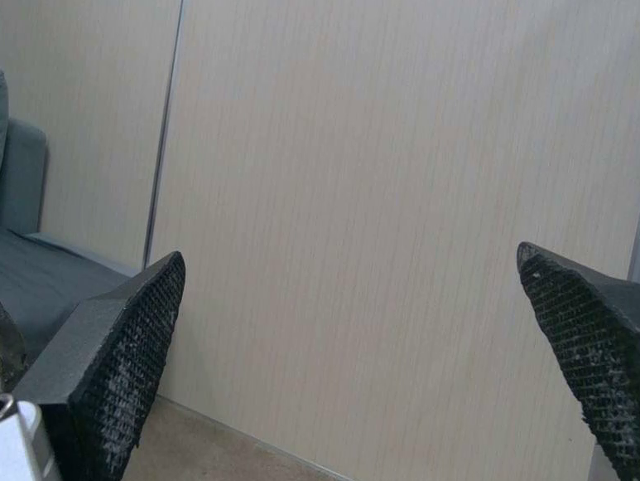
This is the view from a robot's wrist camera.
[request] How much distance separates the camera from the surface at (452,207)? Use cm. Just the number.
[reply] 105.8
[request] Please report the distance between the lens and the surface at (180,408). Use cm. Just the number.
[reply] 124.7
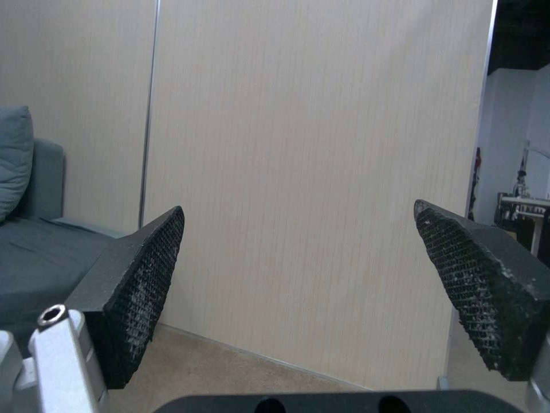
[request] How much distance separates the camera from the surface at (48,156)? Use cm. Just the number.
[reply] 125.1
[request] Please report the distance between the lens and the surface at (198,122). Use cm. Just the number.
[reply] 118.9
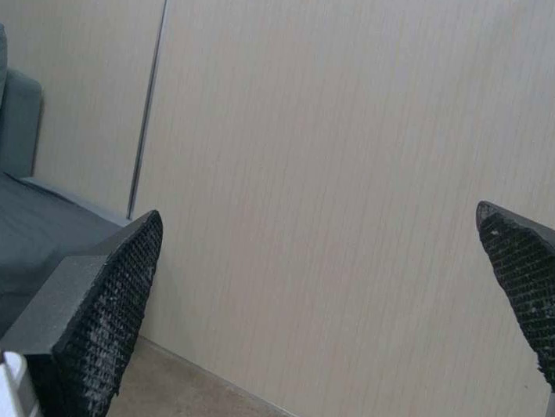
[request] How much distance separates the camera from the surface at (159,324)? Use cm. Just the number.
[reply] 129.8
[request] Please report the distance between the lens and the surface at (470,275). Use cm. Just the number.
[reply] 101.1
